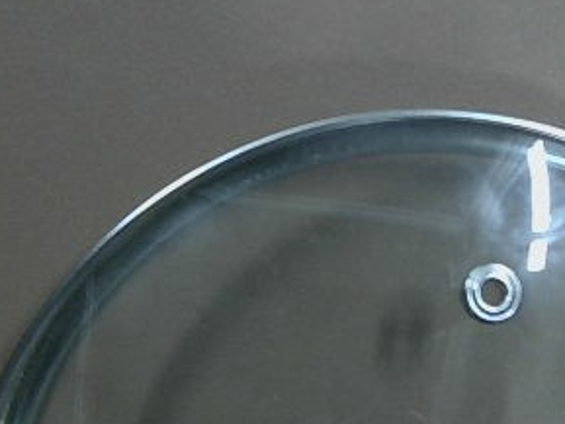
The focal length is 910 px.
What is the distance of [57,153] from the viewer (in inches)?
7.40

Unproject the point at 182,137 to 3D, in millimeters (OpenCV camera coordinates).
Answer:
(-20, -15, 185)

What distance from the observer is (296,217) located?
0.603 feet

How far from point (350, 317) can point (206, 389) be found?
0.033 metres

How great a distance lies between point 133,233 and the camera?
18.8 cm

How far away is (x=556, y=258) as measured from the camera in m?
0.179

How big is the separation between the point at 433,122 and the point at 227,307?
0.056m

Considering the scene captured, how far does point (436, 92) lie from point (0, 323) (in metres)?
0.101

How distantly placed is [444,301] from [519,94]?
0.145 feet

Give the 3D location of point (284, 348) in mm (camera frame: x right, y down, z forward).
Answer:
(1, 28, 186)

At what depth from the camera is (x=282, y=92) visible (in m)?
0.181

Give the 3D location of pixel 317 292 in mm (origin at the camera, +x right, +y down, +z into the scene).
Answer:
(7, 16, 185)

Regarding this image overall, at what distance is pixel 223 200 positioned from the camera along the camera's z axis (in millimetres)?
185

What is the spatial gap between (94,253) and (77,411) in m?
0.033

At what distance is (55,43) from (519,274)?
10.3 cm

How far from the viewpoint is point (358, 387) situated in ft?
0.609

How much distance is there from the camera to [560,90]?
0.175 metres

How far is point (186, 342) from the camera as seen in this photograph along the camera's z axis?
0.188 metres
